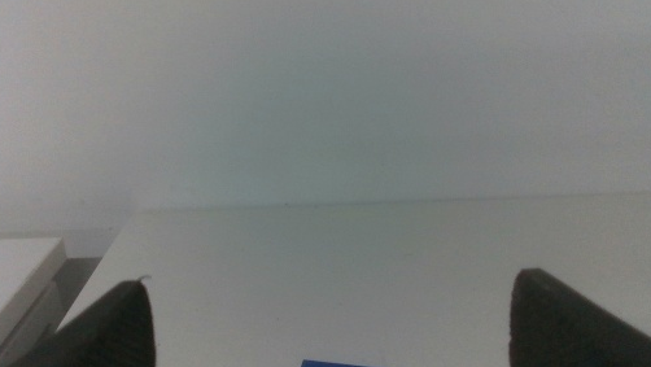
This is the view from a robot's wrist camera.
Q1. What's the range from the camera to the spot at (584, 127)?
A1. 61.0 centimeters

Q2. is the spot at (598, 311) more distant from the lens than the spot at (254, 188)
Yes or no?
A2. No

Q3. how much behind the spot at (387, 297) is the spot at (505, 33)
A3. 9.4 centimeters

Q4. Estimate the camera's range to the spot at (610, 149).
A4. 61.9 centimeters

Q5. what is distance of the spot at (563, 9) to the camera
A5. 56.3 centimeters

